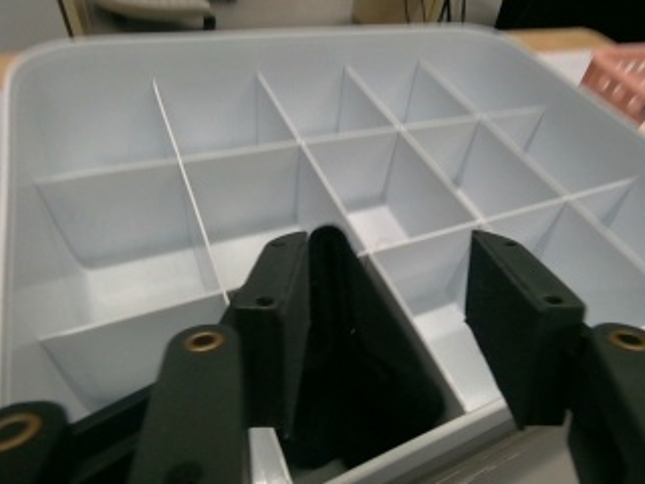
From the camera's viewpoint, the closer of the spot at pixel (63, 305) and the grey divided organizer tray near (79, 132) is the spot at pixel (63, 305).
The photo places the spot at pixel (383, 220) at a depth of 277 millimetres.
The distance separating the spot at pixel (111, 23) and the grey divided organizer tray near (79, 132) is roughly 1747 millimetres.
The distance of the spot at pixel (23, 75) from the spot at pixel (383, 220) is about 201 millimetres.
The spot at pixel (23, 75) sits 209 millimetres from the camera.
